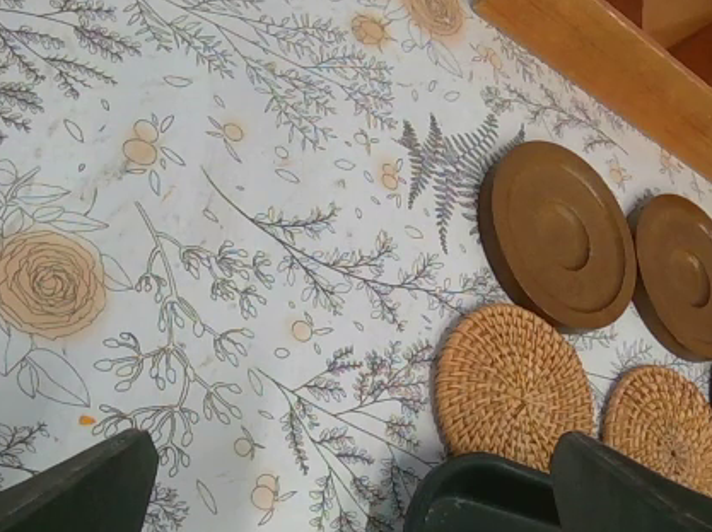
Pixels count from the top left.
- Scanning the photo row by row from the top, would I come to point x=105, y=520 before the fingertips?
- No
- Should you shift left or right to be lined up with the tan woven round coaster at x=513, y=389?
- Right
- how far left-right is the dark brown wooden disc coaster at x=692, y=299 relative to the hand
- Right by 0.207 meters
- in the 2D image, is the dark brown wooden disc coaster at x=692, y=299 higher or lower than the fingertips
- Higher
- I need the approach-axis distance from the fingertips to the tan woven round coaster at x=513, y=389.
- Around 0.112 meters
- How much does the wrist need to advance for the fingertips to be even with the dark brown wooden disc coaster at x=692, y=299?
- Around 0.213 meters
